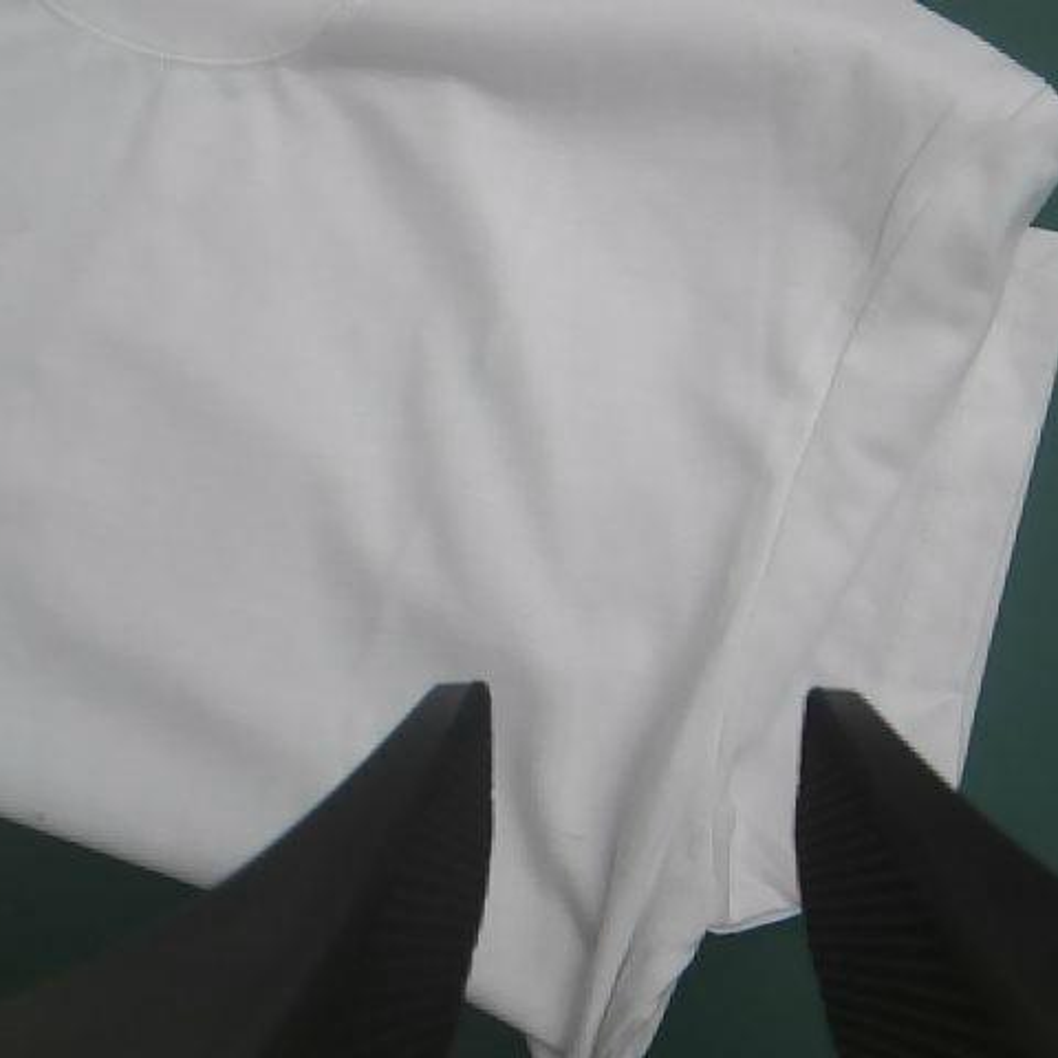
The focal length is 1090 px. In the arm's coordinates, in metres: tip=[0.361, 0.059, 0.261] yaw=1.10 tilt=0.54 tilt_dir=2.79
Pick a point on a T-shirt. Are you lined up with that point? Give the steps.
T-shirt: pixel (583, 358)
Where the gripper would land: (678, 708)
Offset right in the image: about -0.029 m
Offset up in the image: about 0.099 m
Image right, in the arm's axes = (cos(yaw), sin(yaw)) = (cos(1.10), sin(1.10)) = (0.454, 0.891)
Image up, in the arm's axes = (-sin(yaw), cos(yaw)) = (-0.891, 0.454)
Move = offset right * image right + offset up * image up = -0.029 * (0.454, 0.891) + 0.099 * (-0.891, 0.454) = (-0.101, 0.019) m
Goal = tip + move = (0.361, 0.059) + (-0.101, 0.019) = (0.260, 0.078) m
Distance to move = sqrt((-0.101)^2 + 0.019^2) = 0.103 m
Lined up (within 0.02 m)? 0.103 >= 0.02, so no
